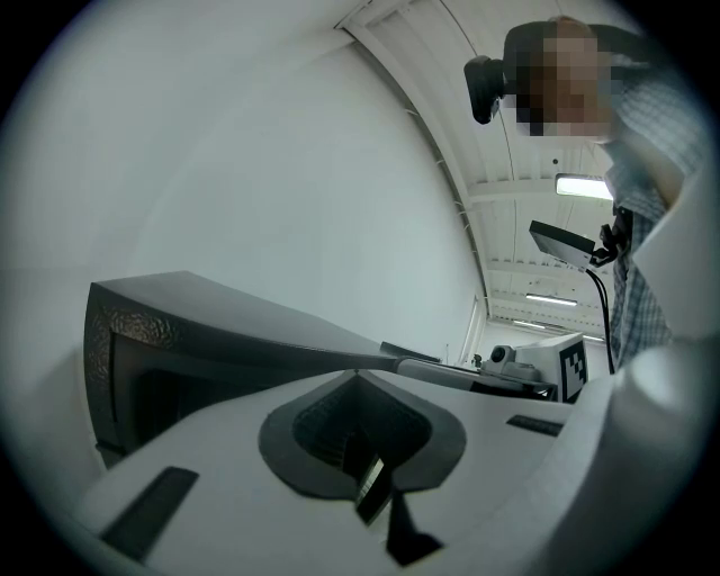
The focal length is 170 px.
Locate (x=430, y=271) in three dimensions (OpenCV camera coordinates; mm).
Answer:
(529, -121, 1229)

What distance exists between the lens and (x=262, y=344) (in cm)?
9.7

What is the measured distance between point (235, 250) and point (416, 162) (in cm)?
127.0

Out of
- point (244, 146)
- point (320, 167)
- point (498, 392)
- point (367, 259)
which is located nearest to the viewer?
point (498, 392)

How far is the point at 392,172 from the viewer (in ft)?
2.758

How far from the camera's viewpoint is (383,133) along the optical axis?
2.529 feet

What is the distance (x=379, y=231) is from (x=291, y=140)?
536 mm

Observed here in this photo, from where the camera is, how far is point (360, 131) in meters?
0.657

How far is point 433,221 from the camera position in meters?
1.232

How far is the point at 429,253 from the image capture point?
3.933 ft

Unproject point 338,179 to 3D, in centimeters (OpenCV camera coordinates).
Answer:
(-9.0, -43.4, 60.9)

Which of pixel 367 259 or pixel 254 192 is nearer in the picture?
pixel 254 192

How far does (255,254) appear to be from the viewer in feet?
1.442

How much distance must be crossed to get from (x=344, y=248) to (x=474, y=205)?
6.775ft

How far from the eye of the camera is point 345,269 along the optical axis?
680 mm

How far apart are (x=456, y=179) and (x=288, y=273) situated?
1919 mm

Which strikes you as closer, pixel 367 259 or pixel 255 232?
pixel 255 232

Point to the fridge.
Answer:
(170, 327)
